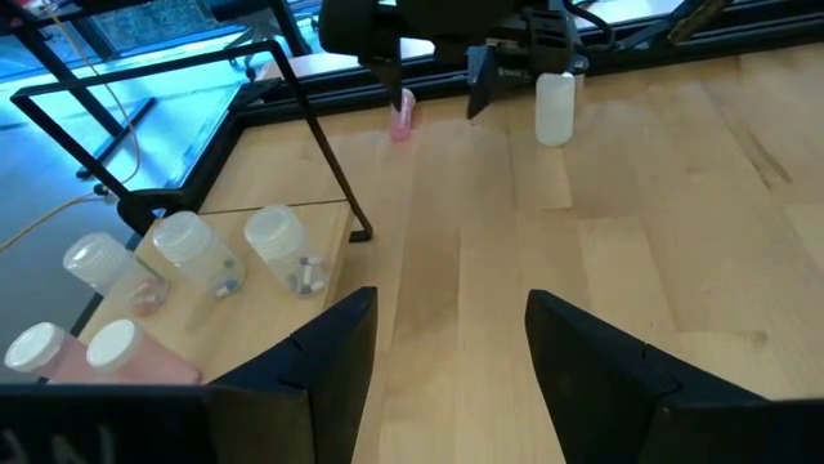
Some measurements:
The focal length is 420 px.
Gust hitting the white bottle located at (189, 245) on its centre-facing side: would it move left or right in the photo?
left
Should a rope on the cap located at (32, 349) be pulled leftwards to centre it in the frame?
no
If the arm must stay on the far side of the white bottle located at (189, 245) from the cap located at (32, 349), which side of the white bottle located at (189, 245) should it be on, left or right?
right
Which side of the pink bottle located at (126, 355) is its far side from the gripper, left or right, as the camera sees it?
left
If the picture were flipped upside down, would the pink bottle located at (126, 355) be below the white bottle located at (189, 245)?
no
